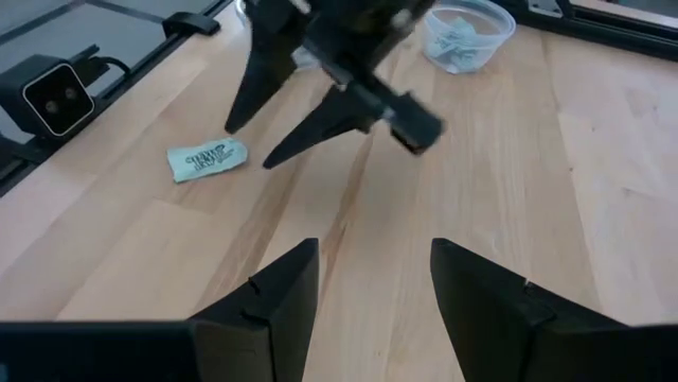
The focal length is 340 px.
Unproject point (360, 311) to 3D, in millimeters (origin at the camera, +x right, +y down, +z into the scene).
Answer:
(12, 74, 214)

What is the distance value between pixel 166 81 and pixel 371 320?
28.8 centimetres

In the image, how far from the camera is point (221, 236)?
9.22 inches

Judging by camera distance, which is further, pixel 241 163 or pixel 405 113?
pixel 241 163

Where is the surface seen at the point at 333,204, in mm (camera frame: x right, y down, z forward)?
(-6, 9, 262)

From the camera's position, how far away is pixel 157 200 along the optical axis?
246 millimetres

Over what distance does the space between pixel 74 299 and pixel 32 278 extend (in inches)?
1.23

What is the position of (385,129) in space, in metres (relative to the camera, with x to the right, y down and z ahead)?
(0.041, -0.059, 0.323)

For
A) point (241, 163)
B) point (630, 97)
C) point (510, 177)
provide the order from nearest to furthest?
1. point (241, 163)
2. point (510, 177)
3. point (630, 97)

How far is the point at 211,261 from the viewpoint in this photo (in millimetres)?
222

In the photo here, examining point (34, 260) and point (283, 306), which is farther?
point (34, 260)

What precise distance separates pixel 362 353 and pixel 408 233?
0.09 metres

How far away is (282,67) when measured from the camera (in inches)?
9.38

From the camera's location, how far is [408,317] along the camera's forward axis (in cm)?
21.6

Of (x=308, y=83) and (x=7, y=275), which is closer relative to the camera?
(x=7, y=275)

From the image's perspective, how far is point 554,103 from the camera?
38.7 cm

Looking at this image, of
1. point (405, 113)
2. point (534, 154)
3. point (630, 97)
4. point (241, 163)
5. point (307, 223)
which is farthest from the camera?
point (630, 97)

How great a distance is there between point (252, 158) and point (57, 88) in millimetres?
147

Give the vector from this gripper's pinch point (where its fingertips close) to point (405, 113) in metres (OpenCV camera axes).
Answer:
(0.027, -0.065, 0.091)

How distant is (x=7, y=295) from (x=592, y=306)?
369 millimetres

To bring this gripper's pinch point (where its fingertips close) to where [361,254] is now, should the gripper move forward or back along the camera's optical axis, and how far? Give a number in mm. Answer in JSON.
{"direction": "forward", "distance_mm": 130}

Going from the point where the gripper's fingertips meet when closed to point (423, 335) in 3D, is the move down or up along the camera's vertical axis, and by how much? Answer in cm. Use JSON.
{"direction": "down", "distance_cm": 6.9}

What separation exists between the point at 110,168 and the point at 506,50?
1.556 feet

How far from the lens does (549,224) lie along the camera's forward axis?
0.906 feet

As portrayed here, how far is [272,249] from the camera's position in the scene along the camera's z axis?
0.23 m

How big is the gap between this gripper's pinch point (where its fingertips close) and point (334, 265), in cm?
12.7

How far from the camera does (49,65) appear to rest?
24.1cm
